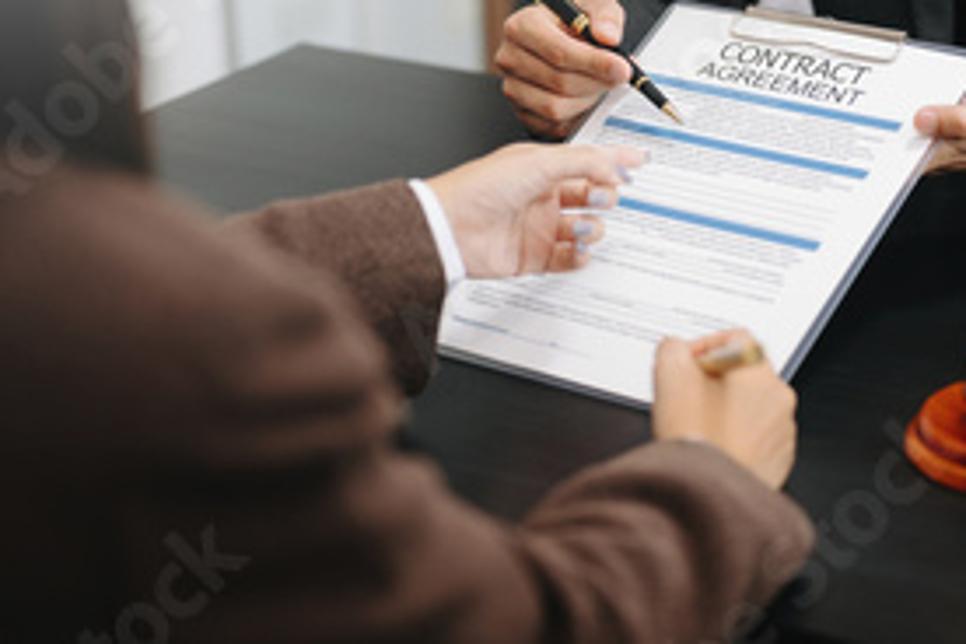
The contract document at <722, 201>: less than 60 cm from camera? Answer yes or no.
No
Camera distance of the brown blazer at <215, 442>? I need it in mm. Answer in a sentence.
The depth of the brown blazer at <215, 442> is 1045 mm.
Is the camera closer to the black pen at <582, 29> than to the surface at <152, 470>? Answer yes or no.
No
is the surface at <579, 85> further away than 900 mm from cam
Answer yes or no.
Yes
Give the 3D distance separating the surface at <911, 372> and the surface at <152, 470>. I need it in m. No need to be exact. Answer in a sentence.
Between the surface at <911, 372> and the surface at <152, 470>, the distance is 0.48 m.
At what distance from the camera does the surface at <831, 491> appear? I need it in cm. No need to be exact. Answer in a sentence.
The z-distance from the camera to the surface at <831, 491> is 128 cm.
